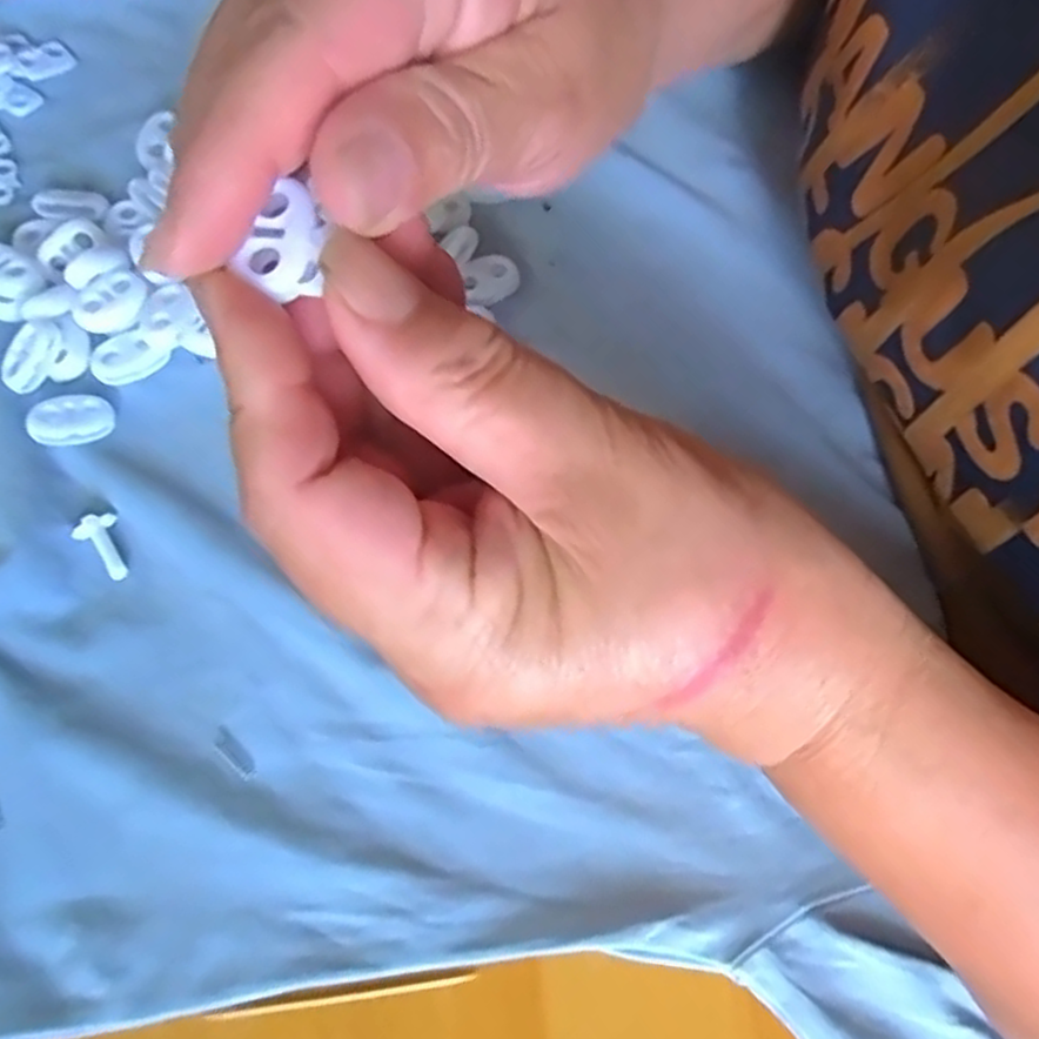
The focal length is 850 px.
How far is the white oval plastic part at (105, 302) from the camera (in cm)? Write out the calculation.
Endpoints: (74, 302), (144, 302)
Physical span ≈ 2.1 cm
Span in the image = 144 - 74 = 70 px
Distance = focal length * physical span / span in the image = 850 * 2.1 / 70 = 25.5 cm
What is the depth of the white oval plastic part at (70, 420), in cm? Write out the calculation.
Endpoints: (24, 423), (115, 417)
Physical span ≈ 2.6 cm
Span in the image = sqrt((115 - 24)^2 + (423 - 417)^2) = 91 px
Distance = focal length * physical span / span in the image = 850 * 2.6 / 91 = 24.3 cm
